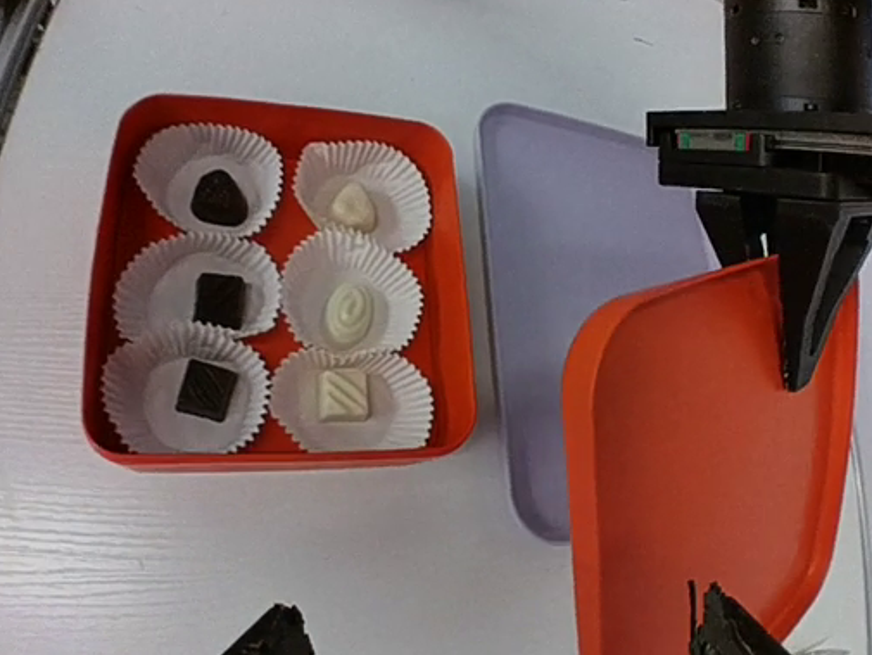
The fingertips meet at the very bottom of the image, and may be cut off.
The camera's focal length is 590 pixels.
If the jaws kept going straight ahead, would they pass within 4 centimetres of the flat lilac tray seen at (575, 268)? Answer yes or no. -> No.
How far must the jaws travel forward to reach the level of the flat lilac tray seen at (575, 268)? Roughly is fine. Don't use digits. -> Thirty-three centimetres.
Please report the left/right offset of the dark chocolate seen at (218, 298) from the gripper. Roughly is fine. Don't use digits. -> Fourteen centimetres left.
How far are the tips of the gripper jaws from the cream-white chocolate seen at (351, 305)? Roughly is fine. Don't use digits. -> Twenty-five centimetres.
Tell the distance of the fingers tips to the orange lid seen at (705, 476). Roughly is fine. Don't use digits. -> Ten centimetres.
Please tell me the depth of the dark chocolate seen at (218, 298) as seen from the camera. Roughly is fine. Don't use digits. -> Twenty-eight centimetres.
